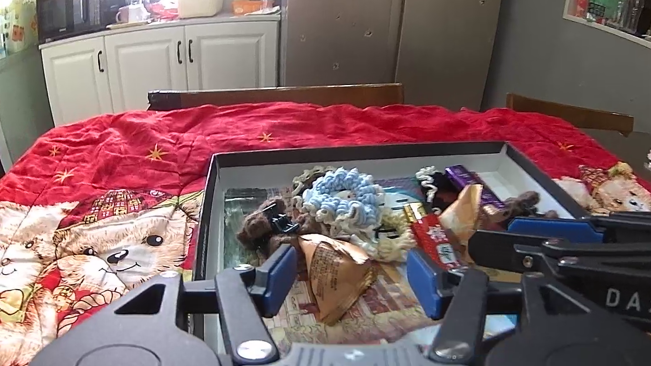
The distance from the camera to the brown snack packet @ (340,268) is 192 mm.
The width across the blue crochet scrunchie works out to 62 mm.
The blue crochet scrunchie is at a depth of 237 mm.
